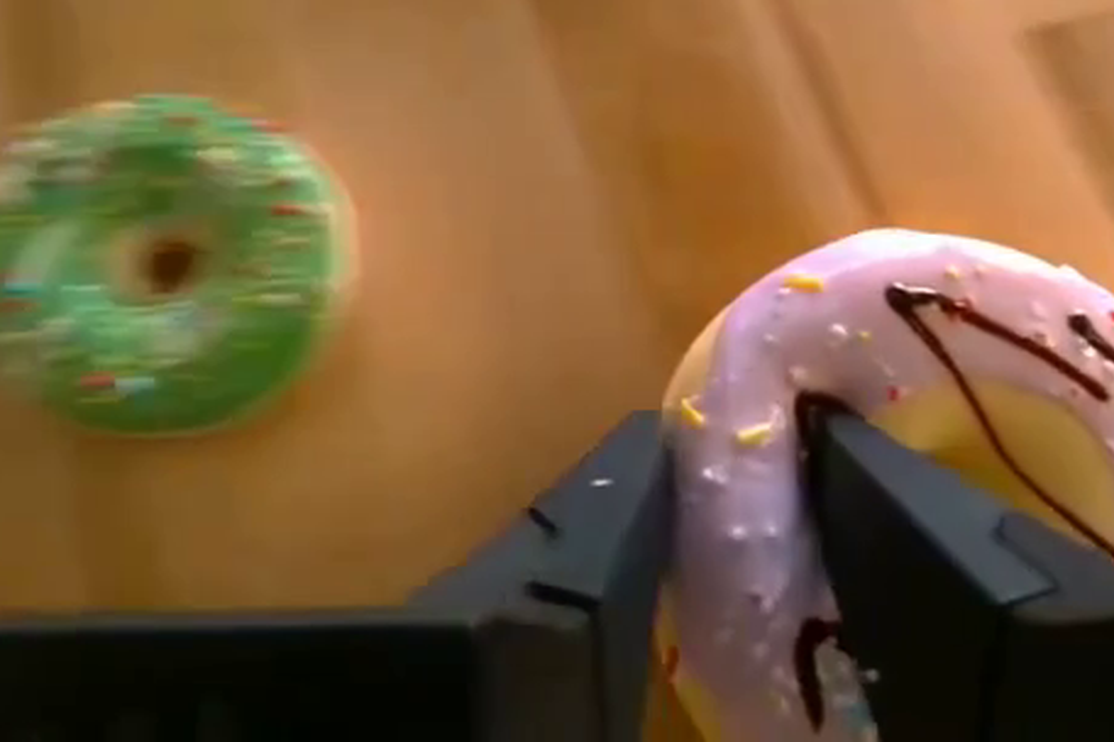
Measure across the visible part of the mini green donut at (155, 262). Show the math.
Actual size ≈ 4.8 cm
Edge pixels: (107, 430), (197, 98)
Size in pixels = √((197 − 107)² + (430 − 98)²) = 344 px
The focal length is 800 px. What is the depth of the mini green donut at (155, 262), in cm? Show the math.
Distance from the camera = focal length × actual size ÷ size in pixels = 800 × 4.8 ÷ 344 = 11.2 cm
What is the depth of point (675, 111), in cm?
14.5
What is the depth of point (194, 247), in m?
0.11
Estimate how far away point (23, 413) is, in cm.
11.4
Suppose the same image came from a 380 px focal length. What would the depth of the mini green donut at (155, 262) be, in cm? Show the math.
Distance from the camera = focal length × actual size ÷ size in pixels = 380 × 4.8 ÷ 344 = 5.3 cm
